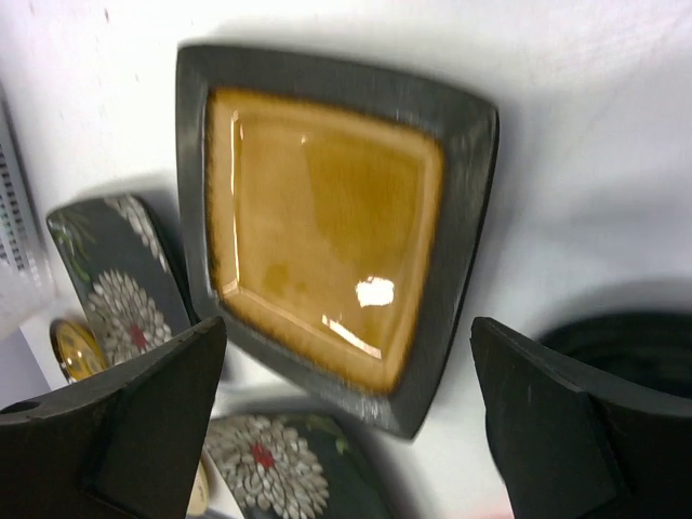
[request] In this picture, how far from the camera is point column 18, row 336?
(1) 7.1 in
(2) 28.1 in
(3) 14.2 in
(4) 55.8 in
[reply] (2) 28.1 in
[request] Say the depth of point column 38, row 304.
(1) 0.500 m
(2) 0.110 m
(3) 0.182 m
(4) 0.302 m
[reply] (1) 0.500 m
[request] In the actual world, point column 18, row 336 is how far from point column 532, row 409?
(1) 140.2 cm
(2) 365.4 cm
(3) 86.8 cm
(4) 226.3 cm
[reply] (3) 86.8 cm
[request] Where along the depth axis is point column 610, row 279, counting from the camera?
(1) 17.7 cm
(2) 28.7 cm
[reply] (1) 17.7 cm
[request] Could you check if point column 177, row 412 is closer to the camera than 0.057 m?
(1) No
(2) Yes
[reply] (1) No
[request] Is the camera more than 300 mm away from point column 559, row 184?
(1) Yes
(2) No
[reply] (2) No
